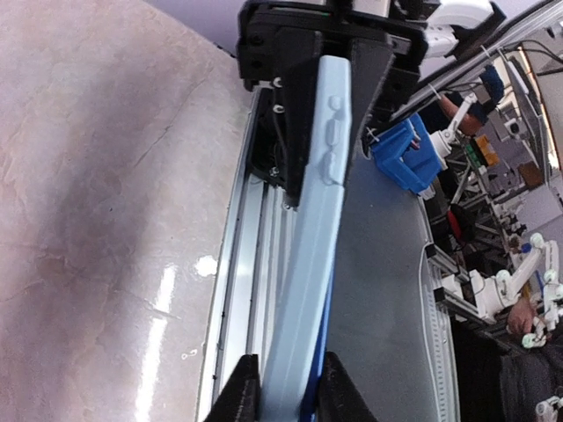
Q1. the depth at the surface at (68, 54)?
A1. 260 mm or so.

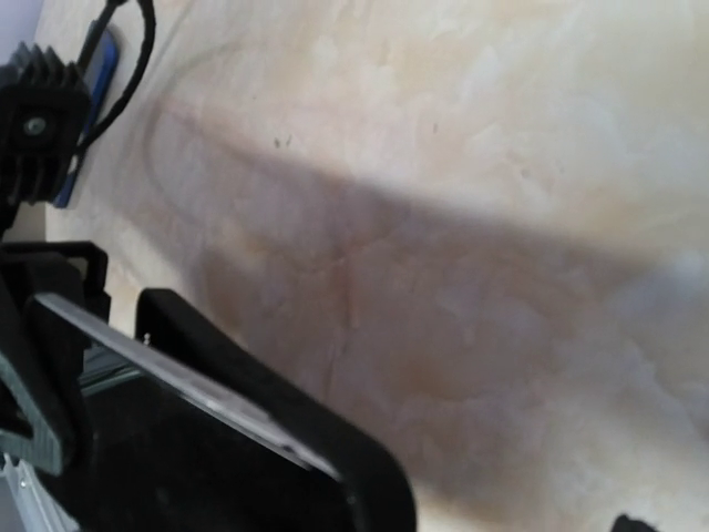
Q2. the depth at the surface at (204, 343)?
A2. 141 mm or so.

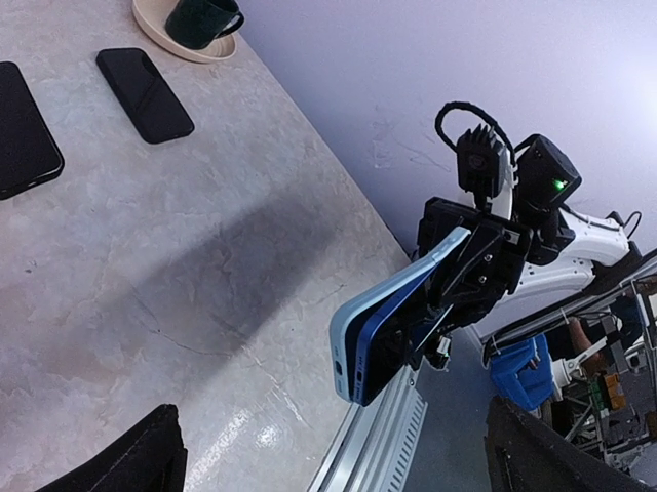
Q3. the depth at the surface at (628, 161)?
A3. 513 mm or so.

